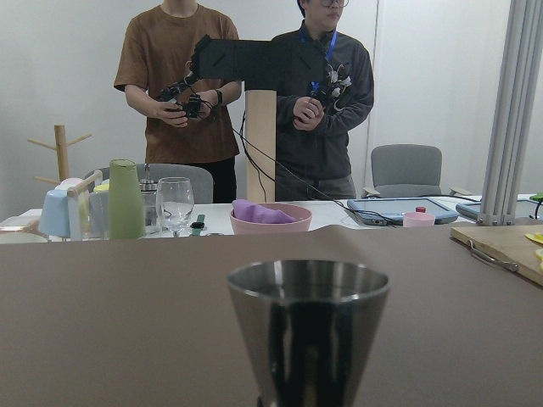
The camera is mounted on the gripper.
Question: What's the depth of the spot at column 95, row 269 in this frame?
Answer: 2 ft.

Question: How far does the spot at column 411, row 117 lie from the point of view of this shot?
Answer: 9 ft.

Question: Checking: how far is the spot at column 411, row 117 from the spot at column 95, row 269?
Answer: 9 ft.

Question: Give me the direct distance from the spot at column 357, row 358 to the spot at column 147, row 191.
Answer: 3 ft.

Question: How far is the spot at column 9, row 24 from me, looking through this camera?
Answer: 7 ft.

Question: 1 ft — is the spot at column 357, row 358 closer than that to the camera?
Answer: Yes.

